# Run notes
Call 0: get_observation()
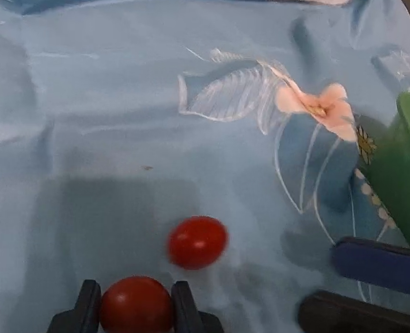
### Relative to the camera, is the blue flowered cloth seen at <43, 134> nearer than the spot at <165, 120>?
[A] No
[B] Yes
B

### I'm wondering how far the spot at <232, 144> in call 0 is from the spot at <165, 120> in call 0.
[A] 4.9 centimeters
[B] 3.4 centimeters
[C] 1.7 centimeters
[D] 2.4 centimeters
A

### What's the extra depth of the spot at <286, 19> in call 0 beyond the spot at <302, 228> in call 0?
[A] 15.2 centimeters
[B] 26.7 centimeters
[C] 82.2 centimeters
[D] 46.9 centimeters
B

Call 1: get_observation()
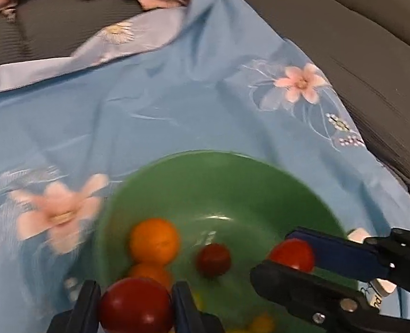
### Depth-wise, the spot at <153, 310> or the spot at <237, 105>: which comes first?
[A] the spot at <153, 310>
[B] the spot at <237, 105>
A

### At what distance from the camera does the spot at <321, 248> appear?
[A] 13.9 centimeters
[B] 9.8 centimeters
A

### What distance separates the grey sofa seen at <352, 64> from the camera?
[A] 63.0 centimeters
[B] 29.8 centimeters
A

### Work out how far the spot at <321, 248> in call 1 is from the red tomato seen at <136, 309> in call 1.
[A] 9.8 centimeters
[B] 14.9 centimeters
A

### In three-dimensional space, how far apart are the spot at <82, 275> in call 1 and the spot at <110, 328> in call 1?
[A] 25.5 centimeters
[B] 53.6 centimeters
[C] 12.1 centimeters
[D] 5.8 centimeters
C

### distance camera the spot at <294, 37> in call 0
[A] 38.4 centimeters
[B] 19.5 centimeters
A

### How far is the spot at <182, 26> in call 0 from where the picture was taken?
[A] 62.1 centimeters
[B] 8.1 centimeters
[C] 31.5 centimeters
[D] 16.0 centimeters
C

